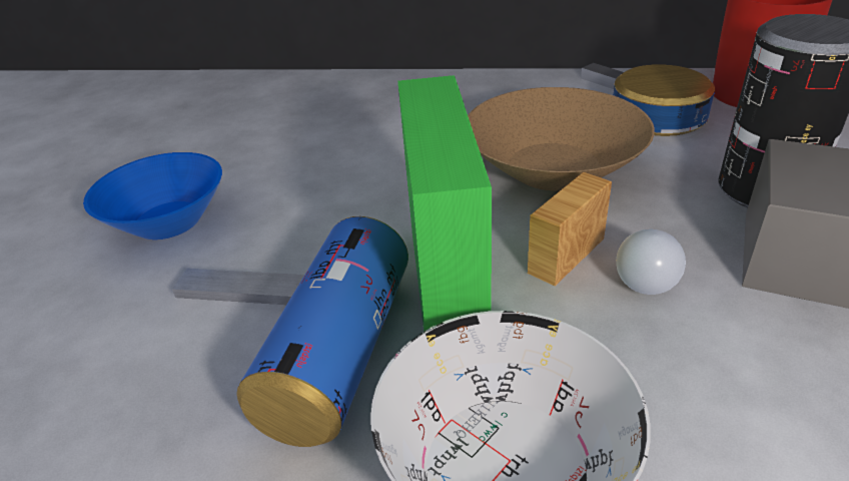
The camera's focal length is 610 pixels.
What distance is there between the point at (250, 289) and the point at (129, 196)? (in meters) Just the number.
0.163
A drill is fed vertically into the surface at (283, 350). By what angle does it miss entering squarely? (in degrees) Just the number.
7
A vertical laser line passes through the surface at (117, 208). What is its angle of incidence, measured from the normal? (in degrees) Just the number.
52
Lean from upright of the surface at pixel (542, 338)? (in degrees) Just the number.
22
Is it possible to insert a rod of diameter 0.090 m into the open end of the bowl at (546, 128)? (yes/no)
yes
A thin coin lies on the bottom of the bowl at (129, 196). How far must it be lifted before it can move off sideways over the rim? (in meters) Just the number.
0.031
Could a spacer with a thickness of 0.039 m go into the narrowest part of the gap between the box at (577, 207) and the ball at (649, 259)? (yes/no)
no
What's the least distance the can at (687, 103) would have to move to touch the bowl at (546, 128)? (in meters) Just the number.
0.026
